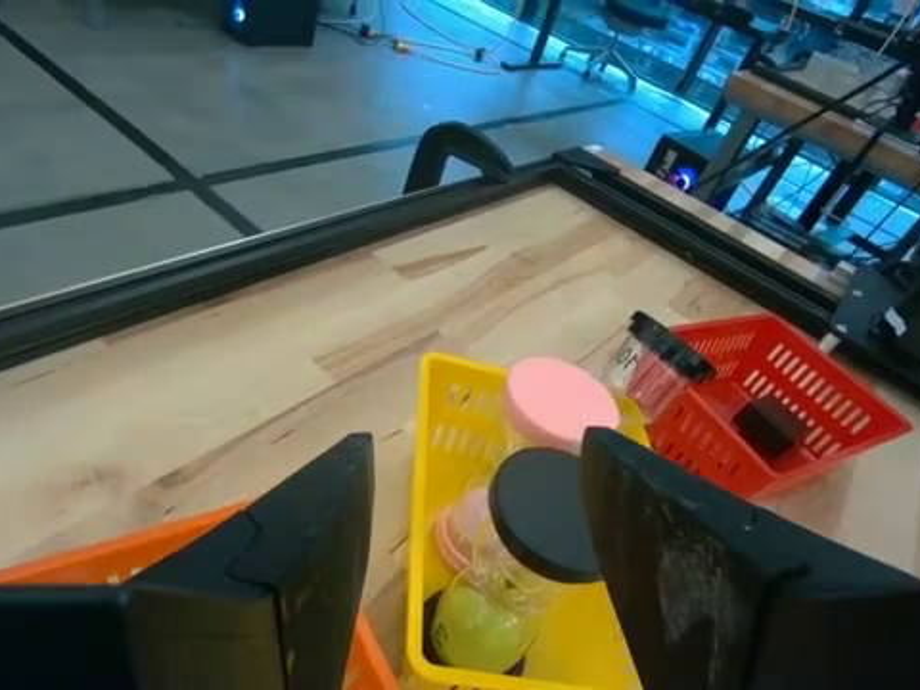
Q1. How far should you strafe to line up with the pink-capped cylinder located at (560,401)?
A1. Something like 38 millimetres right.

Q2. What's the forward offset of the pink-capped cylinder located at (560,401) from the fingertips along the tool axis?
A2. 111 millimetres along the approach axis.

